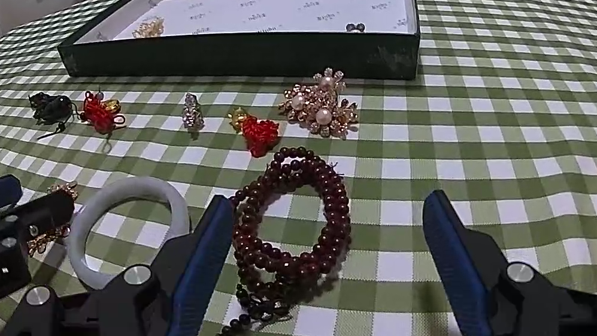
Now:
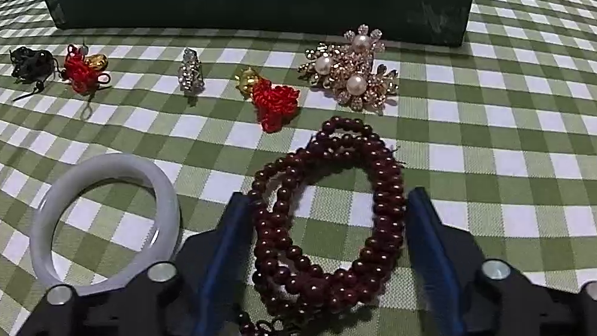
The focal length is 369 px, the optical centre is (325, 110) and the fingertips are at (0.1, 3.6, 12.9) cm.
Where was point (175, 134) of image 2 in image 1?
[182, 161]
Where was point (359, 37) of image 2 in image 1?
[325, 78]
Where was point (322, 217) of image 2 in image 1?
[297, 217]
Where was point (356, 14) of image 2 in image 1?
[325, 58]
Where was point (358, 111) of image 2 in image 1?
[326, 137]
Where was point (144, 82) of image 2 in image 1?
[154, 122]
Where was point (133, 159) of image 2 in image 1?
[150, 181]
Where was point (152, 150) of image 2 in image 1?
[165, 174]
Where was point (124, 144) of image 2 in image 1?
[141, 171]
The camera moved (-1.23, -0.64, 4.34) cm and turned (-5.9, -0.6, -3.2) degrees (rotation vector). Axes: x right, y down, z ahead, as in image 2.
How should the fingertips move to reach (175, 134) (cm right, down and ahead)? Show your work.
Match in image 1: (182, 161)
Lens distortion: too large to triangulate
Depth ≈ 15.7 cm
Right of the camera ≈ -6.8 cm
Down from the camera ≈ 1.1 cm
Offset = (right, down, depth) - fingertips = (-6.8, 1.1, 15.7) - (0.1, 3.6, 12.9) = (-6.9, -2.5, 2.8) cm
Would closing now pinch that exact spot? no
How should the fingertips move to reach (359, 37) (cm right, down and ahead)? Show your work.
Match in image 1: (325, 78)
Lens distortion: small
With the camera's turn undone = (325, 78) rotated by (5.9, 0.6, 3.2) degrees = (332, 39)
Disparity in x = 332 - 359 = -27 px
Pixels from centre = 332 - 325 = 7 px
Depth = (focal length * move right - pixels from centre * move ahead) / disparity = (369 * (-1.23) - 7 * 4.34) / (-27) = (-453.87 - 30.38) / (-27) = -484.25 / (-27) = 17.9 cm
Right of the camera = (x - centre x) * depth / focal length = (359 - 325) * 17.9 / 369 = 1.6 cm
Down from the camera = (y - centre y) * depth / focal length = (37 - 110) * 17.9 / 369 = -3.5 cm
Offset = (right, down, depth) - fingertips = (1.6, -3.5, 17.9) - (0.1, 3.6, 12.9) = (1.5, -7.1, 5.0) cm
Would closing now pinch that exact spot? no
